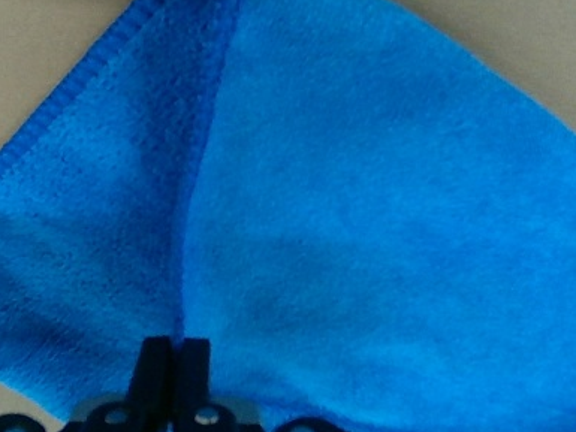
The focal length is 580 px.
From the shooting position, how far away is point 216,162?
0.143 m

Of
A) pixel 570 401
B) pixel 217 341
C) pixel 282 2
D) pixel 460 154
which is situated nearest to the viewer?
pixel 282 2

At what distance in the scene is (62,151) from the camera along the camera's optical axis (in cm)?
14.0

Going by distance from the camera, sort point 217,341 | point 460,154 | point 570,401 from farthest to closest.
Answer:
point 570,401
point 217,341
point 460,154

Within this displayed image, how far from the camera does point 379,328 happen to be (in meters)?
0.175

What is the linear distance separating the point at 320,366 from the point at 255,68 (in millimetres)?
96

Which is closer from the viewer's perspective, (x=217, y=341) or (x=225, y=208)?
(x=225, y=208)

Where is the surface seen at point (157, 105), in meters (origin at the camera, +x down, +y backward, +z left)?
(-0.026, -0.134, 0.031)

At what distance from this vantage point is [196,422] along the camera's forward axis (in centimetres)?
11.9

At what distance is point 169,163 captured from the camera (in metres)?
0.143

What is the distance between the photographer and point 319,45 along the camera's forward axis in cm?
12.5

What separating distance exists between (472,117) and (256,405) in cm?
11.1

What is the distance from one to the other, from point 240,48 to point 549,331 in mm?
122

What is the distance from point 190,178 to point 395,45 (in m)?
0.058

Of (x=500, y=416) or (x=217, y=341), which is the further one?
(x=500, y=416)

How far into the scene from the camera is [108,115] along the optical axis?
0.134 meters

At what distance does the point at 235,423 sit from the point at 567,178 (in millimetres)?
97

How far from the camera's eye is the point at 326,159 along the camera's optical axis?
144 mm

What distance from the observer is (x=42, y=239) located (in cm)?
15.5

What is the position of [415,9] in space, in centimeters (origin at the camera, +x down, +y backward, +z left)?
(-4.6, -12.9, -2.8)

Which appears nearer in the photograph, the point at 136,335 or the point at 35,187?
the point at 35,187

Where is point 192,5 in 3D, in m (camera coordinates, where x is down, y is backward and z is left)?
(-0.046, -0.121, 0.021)
